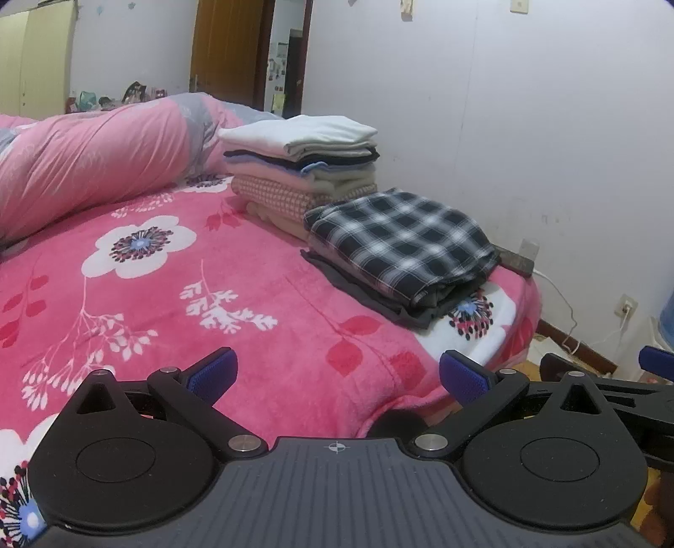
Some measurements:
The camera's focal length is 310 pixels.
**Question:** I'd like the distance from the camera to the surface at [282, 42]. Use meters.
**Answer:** Roughly 2.697 m from the viewpoint.

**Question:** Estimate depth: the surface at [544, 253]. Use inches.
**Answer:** Somewhere near 45.0 in.

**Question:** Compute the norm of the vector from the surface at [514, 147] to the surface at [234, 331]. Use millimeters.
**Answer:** ~1313 mm

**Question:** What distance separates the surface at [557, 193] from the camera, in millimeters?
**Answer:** It's roughly 1025 mm from the lens.

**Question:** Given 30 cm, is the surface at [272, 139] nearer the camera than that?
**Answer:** no

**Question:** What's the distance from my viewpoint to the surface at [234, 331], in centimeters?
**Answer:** 35.0 cm.

